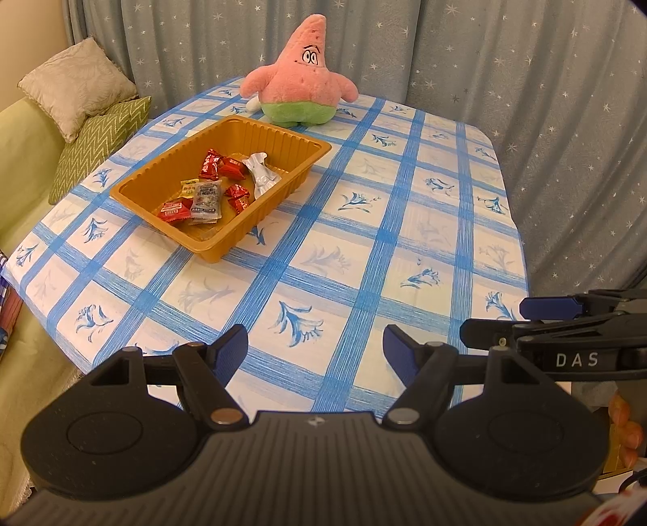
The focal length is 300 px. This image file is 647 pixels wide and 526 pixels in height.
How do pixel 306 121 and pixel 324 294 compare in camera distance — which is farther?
pixel 306 121

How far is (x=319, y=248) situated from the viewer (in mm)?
386

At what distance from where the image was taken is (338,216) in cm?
42.7

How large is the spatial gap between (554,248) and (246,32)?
1.303m

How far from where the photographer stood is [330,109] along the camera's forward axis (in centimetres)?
56.6

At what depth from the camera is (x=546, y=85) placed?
1.889 ft

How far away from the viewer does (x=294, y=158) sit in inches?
18.53

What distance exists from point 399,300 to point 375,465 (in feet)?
1.006

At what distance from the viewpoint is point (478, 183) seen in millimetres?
512

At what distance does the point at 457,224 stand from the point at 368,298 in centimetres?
21.2

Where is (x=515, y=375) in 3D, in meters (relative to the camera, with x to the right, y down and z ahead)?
(0.061, 0.036, 0.072)

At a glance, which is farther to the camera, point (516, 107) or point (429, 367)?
point (516, 107)

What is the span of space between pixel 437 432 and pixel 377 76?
2.838 feet

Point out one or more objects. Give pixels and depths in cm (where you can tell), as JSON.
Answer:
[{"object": "checked tablecloth", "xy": [364, 251], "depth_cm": 38.7}, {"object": "grey packet", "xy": [207, 200], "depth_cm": 39.9}, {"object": "white wrapper", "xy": [261, 174], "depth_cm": 44.4}, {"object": "orange tray", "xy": [226, 238]}]

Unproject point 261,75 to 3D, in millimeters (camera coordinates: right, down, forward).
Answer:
(-105, -347, 499)

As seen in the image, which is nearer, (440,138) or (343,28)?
(440,138)

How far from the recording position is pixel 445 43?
2.062 feet

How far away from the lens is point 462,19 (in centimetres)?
55.0
